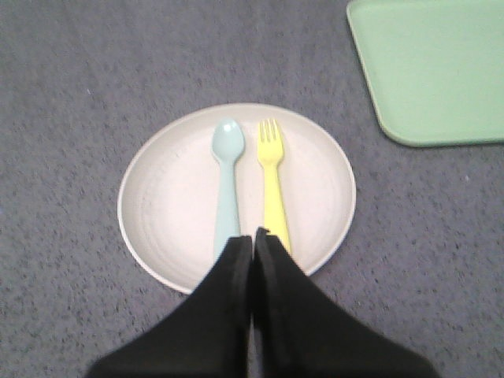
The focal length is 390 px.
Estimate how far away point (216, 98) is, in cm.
43.1
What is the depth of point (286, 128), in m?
0.38
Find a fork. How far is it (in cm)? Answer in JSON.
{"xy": [270, 146], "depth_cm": 37.3}
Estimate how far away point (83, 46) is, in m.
0.50
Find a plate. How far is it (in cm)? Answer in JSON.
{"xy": [167, 202], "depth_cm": 34.9}
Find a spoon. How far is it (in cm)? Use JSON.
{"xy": [228, 141], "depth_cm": 37.7}
